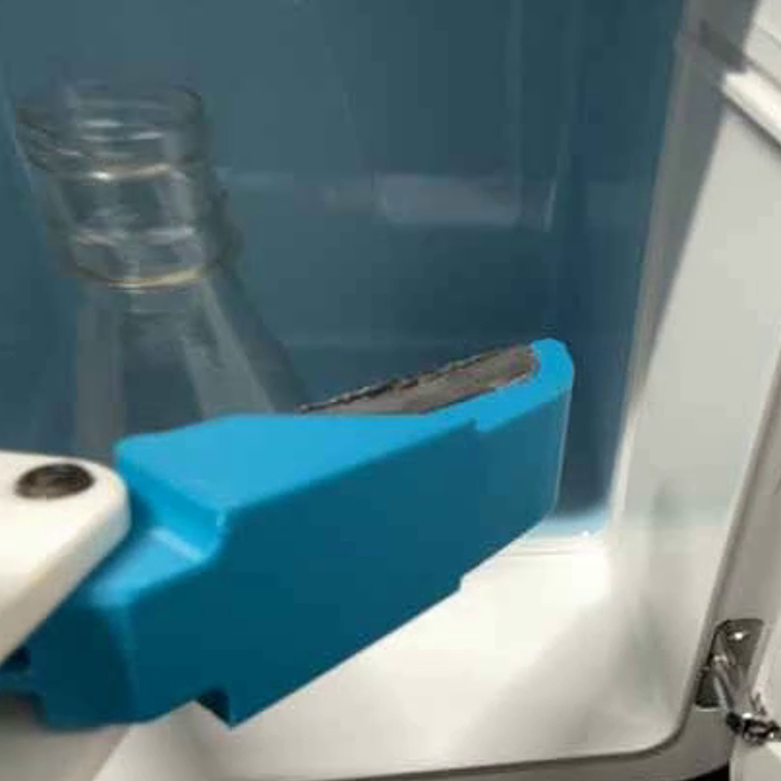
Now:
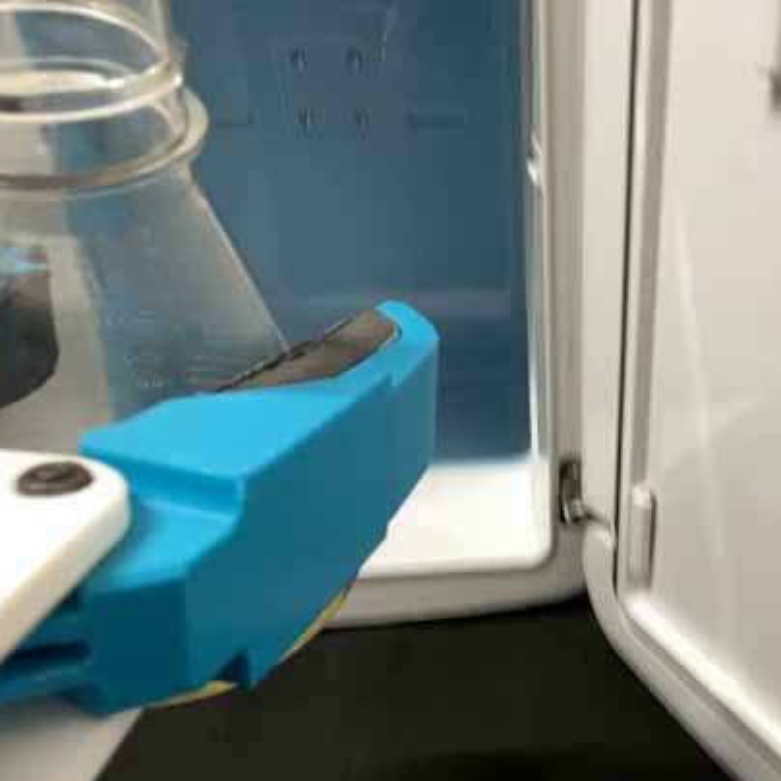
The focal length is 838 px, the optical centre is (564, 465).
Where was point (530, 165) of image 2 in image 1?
[735, 68]
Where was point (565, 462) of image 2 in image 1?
[731, 620]
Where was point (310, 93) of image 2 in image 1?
out of view
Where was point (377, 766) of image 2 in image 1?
out of view
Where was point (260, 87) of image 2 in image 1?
out of view
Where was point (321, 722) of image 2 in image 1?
out of view
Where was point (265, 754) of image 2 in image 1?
out of view
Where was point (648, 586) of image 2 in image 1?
out of view
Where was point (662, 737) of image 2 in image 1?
out of view
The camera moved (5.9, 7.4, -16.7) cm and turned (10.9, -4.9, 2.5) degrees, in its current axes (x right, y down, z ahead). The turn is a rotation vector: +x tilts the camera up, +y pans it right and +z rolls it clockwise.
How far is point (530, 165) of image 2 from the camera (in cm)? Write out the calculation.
Match in image 1: (735, 68)
Lens distortion: small
With the camera's turn undone = (735, 68) rotated by (-10.9, 4.9, -2.5) degrees = (783, 235)
Shift in x = 783 - 530 = 253 px
Pixels from centre = 783 - 564 = 219 px
Depth = (focal length * move right - pixels from centre * move ahead) / shift = (838 * 5.9 - 219 * (-16.7)) / 253 = (4944.2 - (-3657.3)) / 253 = 8601.5 / 253 = 34.0 cm
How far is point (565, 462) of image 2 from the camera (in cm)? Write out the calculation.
Match in image 1: (731, 620)
Lens distortion: small
With the camera's turn undone = (731, 620) rotated by (-10.9, 4.9, -2.5) degrees = (830, 789)
Shift in y = 789 - 462 = 327 px
Pixels from centre = 789 - 465 = 324 px
Depth = (focal length * move down - pixels from centre * move ahead) / shift = (838 * 7.4 - 324 * (-16.7)) / 327 = (6201.2 - (-5410.8)) / 327 = 11612 / 327 = 35.5 cm
